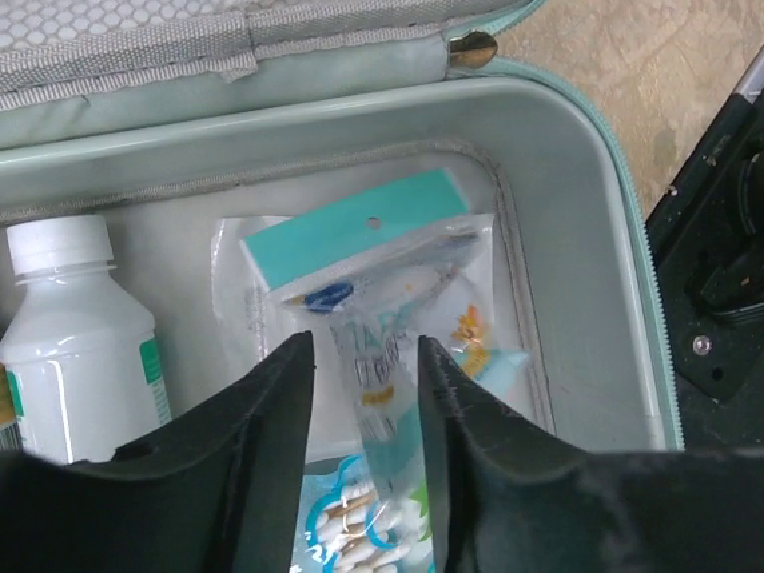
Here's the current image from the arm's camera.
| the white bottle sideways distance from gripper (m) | left 0.088 |
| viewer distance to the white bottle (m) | 0.158 |
